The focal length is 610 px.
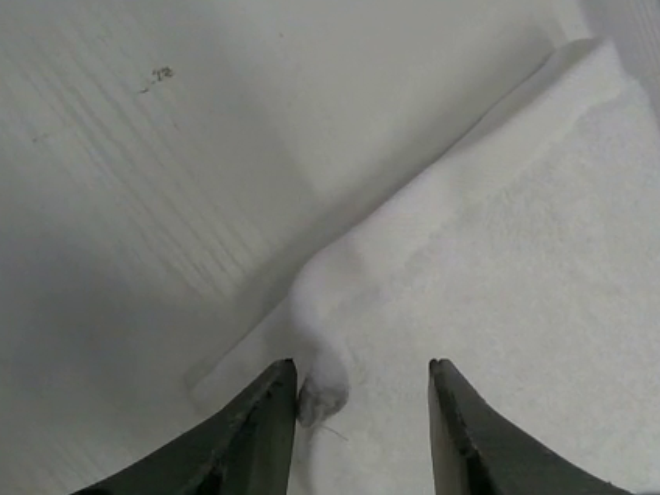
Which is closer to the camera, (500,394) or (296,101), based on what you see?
(296,101)

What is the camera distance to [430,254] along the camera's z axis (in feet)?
0.69

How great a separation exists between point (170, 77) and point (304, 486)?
129mm

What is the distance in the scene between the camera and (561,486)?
7.1cm

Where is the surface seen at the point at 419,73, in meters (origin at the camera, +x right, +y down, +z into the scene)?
(0.031, -0.059, 0.205)

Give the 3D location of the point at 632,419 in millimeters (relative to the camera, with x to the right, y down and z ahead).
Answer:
(136, 77, 256)

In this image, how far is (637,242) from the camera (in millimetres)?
241

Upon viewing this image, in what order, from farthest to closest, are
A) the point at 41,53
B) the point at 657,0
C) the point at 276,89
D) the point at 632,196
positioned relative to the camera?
the point at 657,0 → the point at 632,196 → the point at 276,89 → the point at 41,53

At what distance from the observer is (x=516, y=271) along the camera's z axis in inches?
8.86

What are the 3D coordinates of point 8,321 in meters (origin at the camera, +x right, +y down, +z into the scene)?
(-0.079, 0.018, 0.158)

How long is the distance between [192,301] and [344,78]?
0.272ft

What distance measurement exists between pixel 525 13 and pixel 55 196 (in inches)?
6.80

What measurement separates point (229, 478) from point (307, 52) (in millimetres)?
138

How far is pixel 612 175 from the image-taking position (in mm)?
225

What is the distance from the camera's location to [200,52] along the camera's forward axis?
0.575 ft

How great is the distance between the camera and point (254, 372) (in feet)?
0.60

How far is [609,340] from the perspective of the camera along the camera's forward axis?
247mm

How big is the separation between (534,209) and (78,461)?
0.554 feet

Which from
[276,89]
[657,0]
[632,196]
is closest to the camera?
[276,89]

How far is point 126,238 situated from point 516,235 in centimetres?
13.5

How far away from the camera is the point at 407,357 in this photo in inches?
8.16

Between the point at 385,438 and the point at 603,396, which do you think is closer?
the point at 385,438
